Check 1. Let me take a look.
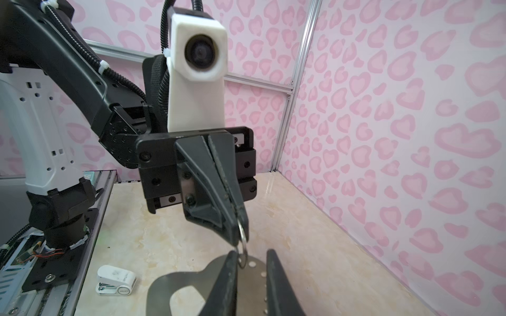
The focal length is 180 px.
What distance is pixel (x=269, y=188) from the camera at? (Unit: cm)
78.3 cm
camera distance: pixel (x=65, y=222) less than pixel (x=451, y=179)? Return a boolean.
True
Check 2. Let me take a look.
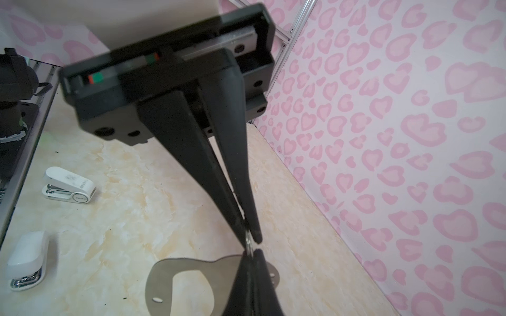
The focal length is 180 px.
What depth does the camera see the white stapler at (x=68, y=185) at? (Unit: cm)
28.0 cm
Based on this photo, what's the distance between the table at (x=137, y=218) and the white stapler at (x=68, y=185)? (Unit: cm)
11.2 cm
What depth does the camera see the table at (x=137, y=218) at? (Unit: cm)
32.9 cm
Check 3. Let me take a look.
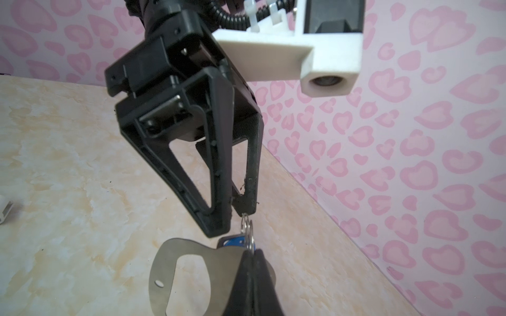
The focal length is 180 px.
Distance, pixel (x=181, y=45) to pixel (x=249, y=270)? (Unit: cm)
10.4 cm
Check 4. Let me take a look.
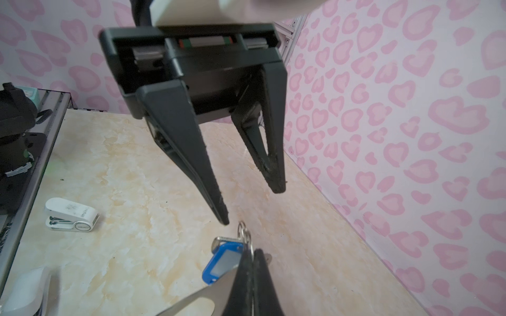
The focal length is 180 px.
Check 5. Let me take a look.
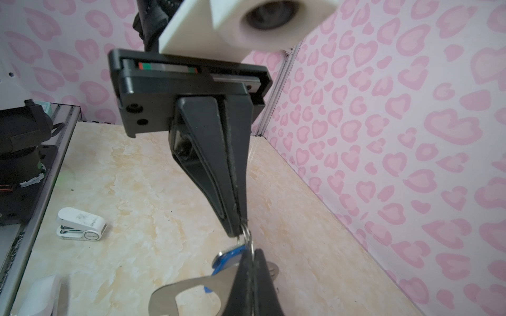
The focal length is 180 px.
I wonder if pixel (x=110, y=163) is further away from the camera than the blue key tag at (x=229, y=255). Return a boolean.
True
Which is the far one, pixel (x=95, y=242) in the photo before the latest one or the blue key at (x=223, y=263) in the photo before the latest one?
Pixel (x=95, y=242) in the photo before the latest one
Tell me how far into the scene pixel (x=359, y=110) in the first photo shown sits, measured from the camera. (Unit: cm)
61.3 cm
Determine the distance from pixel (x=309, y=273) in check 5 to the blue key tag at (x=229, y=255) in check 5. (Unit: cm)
38.1 cm
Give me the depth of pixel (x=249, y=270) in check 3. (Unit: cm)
7.7 cm
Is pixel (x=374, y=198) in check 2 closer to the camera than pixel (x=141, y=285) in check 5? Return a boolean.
False
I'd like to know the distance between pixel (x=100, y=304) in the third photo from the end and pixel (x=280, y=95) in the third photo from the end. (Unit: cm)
68.2 cm
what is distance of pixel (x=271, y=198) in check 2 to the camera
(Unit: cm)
55.7 cm
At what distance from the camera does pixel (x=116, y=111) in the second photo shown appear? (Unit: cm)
7.6 cm
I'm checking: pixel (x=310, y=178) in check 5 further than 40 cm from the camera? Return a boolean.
True
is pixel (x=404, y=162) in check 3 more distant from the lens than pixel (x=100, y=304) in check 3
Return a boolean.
True
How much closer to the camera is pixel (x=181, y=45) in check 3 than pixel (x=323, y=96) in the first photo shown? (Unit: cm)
65.2 cm
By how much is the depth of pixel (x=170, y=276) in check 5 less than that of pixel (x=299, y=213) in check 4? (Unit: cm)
21.4 cm
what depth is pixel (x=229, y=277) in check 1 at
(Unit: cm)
7.3 cm
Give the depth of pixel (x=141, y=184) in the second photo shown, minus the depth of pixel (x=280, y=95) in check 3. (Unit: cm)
-30.0 cm
